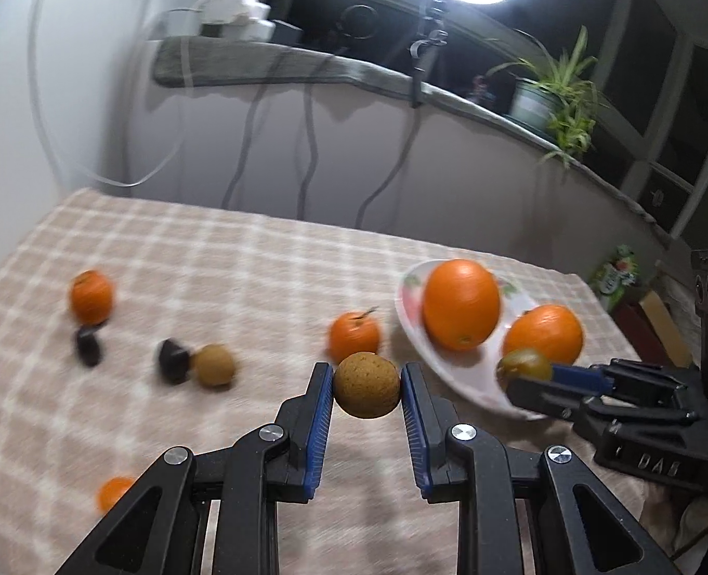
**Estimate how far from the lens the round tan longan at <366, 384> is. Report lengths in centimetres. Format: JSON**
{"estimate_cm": 10.9}

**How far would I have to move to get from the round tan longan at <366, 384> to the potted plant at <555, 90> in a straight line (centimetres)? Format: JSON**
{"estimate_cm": 67.8}

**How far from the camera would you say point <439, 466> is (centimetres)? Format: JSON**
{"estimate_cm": 7.0}

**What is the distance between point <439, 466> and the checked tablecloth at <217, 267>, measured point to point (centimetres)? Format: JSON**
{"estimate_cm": 24.2}

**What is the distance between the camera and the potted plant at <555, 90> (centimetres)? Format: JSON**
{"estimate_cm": 45.4}

